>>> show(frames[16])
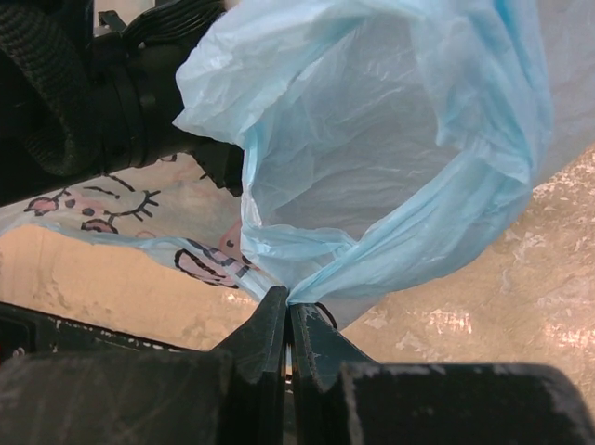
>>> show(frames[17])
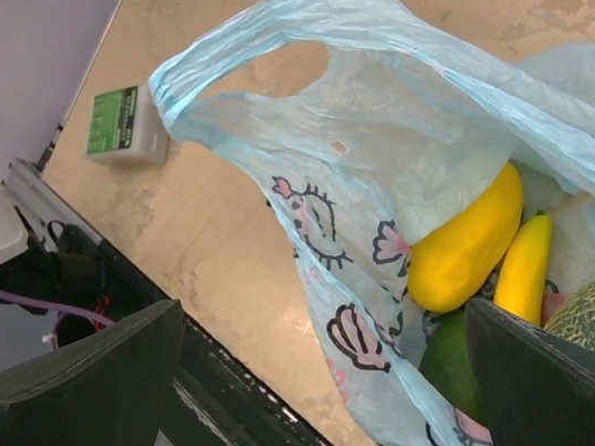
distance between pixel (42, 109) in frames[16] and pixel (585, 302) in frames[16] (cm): 28.6
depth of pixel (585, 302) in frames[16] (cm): 23.7
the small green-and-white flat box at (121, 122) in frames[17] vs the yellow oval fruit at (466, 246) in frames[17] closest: yellow oval fruit
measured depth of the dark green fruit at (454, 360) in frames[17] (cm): 31.6
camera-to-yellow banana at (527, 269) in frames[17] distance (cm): 31.5
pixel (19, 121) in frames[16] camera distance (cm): 11.9
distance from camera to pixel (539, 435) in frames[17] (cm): 9.0
